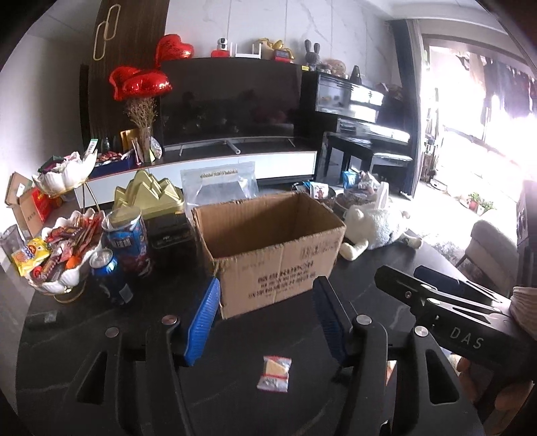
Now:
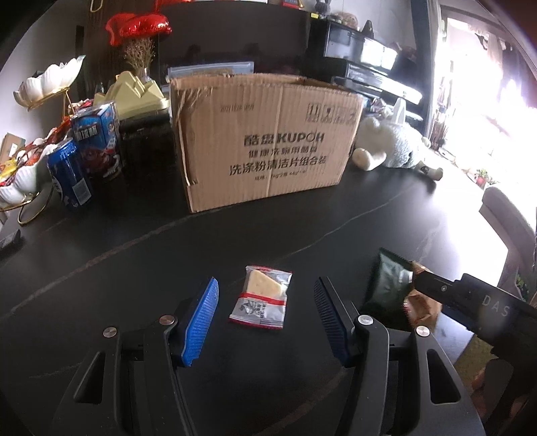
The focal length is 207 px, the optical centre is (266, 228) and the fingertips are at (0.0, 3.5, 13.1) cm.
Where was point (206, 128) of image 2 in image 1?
[233, 279]
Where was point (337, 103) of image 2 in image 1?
[322, 241]
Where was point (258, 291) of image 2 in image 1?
[272, 372]
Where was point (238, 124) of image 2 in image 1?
[254, 273]
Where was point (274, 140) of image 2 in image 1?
[277, 275]
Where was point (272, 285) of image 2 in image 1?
[280, 368]
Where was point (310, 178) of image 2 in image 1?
[303, 286]
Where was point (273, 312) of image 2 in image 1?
[281, 383]
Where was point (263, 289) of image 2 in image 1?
[275, 371]
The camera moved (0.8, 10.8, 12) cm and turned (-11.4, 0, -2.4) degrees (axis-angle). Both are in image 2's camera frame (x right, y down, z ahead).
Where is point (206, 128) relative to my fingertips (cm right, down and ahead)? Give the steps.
Match in image 1: (233, 279)
Lens distortion: too large to triangulate
Depth ≈ 17.4 cm
Right of the camera ≈ -5.6 cm
Down from the camera ≈ -9.4 cm
Offset = (right, down, depth) - fingertips = (-5.6, -9.4, 17.4) - (0.0, 3.5, 13.1) = (-5.6, -12.9, 4.3) cm
Between the fingers? no
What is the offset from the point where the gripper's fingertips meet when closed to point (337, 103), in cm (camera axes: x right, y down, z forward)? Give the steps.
Match in image 1: (322, 241)
Lens distortion: too large to triangulate
Depth ≈ 20.2 cm
Right of the camera ≈ 8.4 cm
Down from the camera ≈ -14.8 cm
Offset = (right, down, depth) - fingertips = (8.4, -14.8, 20.2) - (0.0, 3.5, 13.1) = (8.4, -18.3, 7.1) cm
Between the fingers? no
